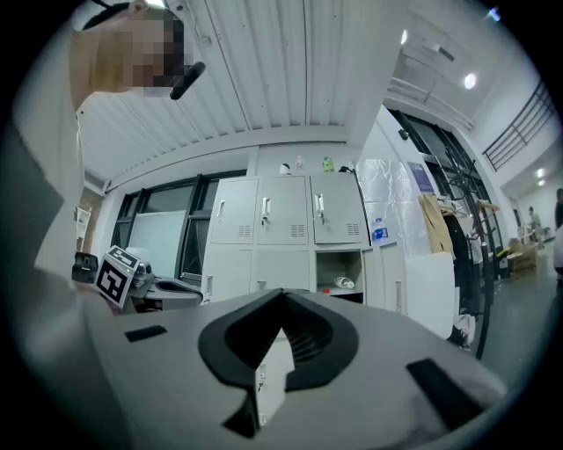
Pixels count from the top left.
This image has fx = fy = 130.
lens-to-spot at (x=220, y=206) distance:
77 centimetres
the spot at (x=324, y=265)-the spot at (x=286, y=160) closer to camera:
The spot at (x=324, y=265)
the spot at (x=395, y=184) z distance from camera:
68 centimetres
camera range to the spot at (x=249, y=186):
80 centimetres
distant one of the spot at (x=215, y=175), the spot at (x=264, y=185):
The spot at (x=215, y=175)
